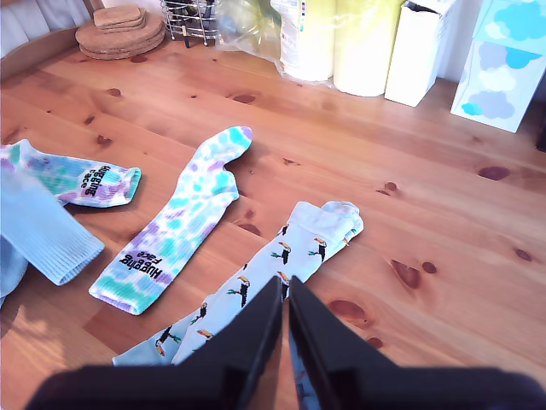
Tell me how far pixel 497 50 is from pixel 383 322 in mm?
398

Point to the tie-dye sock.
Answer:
(174, 222)

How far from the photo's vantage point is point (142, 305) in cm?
38.3

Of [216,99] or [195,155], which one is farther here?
[216,99]

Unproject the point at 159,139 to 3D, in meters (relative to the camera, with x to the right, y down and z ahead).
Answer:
(-0.185, -0.105, 0.601)

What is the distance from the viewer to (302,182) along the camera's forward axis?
51.9 centimetres

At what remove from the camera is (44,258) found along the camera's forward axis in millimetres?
379

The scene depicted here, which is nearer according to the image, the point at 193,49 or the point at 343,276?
the point at 343,276

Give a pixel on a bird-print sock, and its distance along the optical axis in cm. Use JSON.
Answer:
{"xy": [307, 243], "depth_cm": 41.6}

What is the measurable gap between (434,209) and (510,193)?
0.337ft

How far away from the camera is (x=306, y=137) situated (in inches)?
23.23

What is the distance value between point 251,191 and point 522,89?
395 mm

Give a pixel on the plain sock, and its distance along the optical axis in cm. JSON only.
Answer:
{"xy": [43, 231], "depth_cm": 39.0}

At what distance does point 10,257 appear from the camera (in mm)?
401

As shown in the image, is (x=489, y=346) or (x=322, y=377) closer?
(x=322, y=377)

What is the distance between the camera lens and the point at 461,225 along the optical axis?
1.492 feet

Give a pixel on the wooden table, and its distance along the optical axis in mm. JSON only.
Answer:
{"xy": [426, 196], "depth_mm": 492}

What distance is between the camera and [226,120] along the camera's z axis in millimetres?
630

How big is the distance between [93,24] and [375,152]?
697 mm

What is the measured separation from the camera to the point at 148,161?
0.565 meters

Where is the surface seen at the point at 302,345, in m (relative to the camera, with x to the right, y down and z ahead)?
(0.006, 0.035, 0.098)
